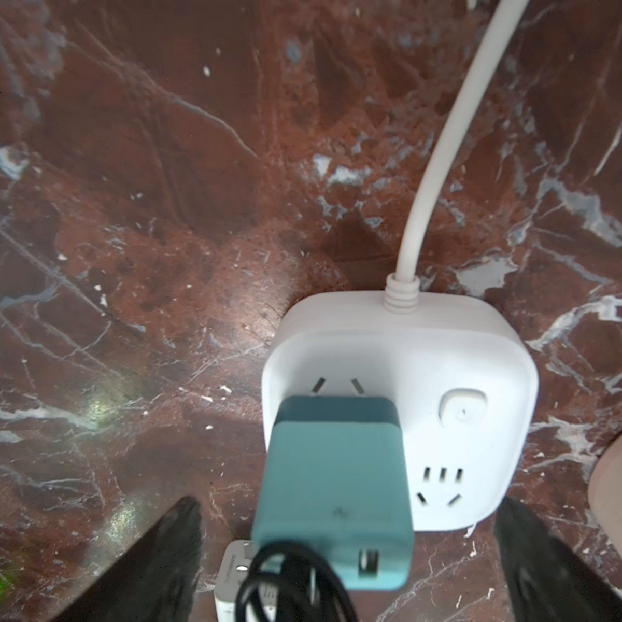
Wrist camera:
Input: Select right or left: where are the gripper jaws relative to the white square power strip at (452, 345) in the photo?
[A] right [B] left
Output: B
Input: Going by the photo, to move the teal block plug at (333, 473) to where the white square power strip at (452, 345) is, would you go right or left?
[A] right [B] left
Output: A
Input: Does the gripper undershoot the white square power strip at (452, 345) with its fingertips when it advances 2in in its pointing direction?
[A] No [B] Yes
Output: A
